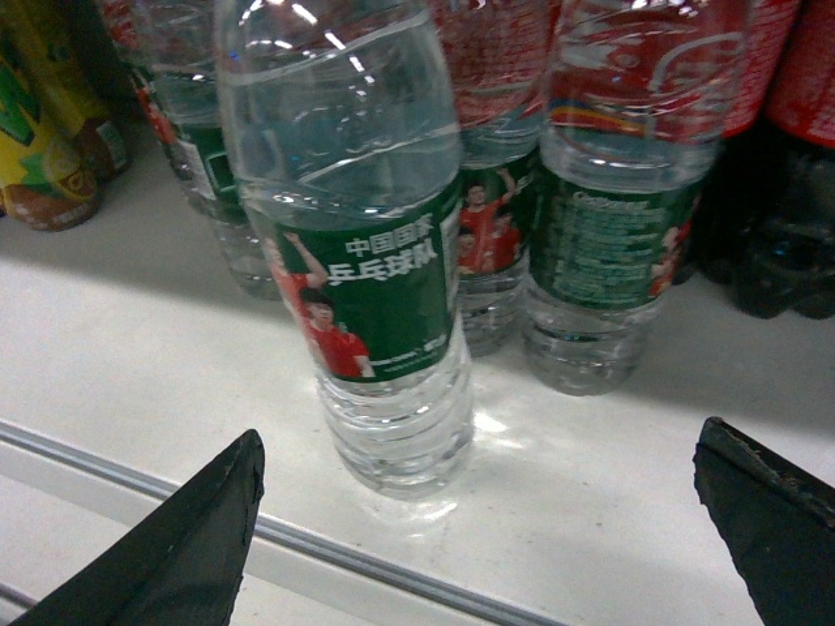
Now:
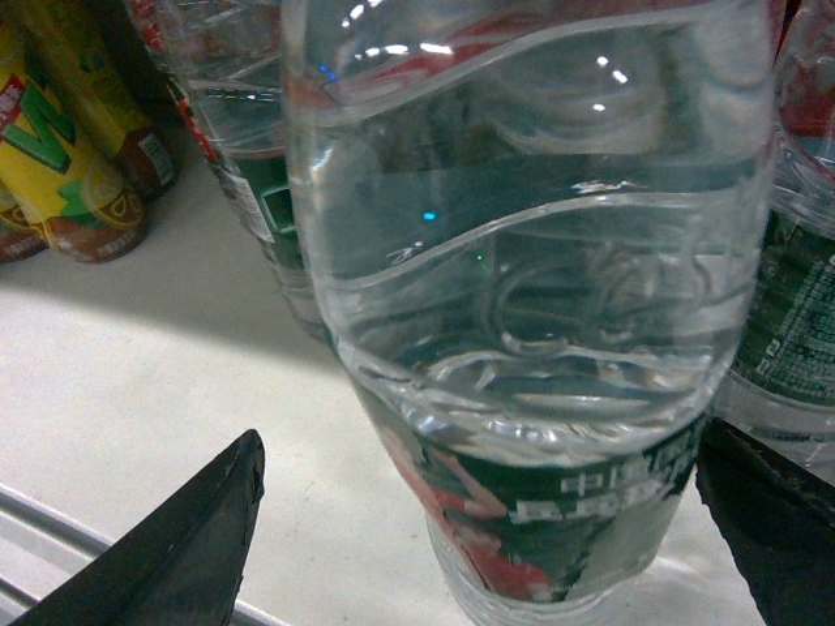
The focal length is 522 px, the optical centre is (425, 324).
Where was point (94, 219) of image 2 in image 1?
[52, 190]
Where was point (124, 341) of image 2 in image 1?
[76, 294]
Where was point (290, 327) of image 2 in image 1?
[227, 285]
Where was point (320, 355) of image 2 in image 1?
[252, 305]
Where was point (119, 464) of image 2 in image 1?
[69, 387]
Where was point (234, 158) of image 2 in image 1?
[186, 127]
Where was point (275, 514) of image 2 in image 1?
[205, 418]
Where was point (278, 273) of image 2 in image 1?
[219, 232]
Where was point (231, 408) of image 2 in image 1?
[172, 345]
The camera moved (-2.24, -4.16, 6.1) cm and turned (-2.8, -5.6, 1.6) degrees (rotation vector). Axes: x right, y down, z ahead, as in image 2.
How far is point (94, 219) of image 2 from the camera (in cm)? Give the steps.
Match in image 1: (52, 190)
Lens distortion: small
With the camera's turn undone = (52, 190) rotated by (2.8, 5.6, -1.6) degrees = (116, 181)
Shift in y = 181 - 219 = -38 px
Pixels from centre = 181 - 324 = -143 px
Depth = (focal length * move down - pixels from centre * move ahead) / shift = (522 * (-4.16) - (-143) * 6.1) / (-38) = (-2171.52 - (-872.3)) / (-38) = -1299.22 / (-38) = 34.2 cm
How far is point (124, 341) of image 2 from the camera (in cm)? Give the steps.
Match in image 1: (76, 294)
Lens distortion: small
With the camera's turn undone = (76, 294) rotated by (2.8, 5.6, -1.6) degrees = (143, 279)
Shift in y = 279 - 341 = -62 px
Pixels from centre = 279 - 324 = -45 px
Depth = (focal length * move down - pixels from centre * move ahead) / shift = (522 * (-4.16) - (-45) * 6.1) / (-62) = (-2171.52 - (-274.5)) / (-62) = -1897.02 / (-62) = 30.6 cm
